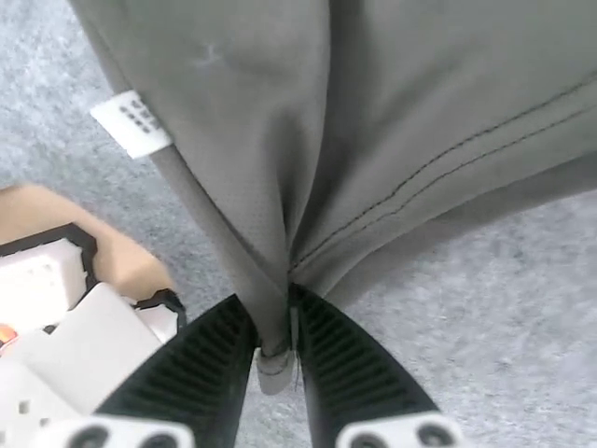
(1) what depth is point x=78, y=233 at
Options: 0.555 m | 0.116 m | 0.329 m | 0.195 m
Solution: 0.195 m
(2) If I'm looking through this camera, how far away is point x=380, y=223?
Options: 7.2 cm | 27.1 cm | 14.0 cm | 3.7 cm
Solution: 14.0 cm
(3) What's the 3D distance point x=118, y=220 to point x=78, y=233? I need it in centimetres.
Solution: 2.2 cm
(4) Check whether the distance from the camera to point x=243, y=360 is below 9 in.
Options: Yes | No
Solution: Yes
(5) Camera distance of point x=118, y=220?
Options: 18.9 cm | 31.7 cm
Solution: 18.9 cm
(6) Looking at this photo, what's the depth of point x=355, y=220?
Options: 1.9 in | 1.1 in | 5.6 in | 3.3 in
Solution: 5.6 in
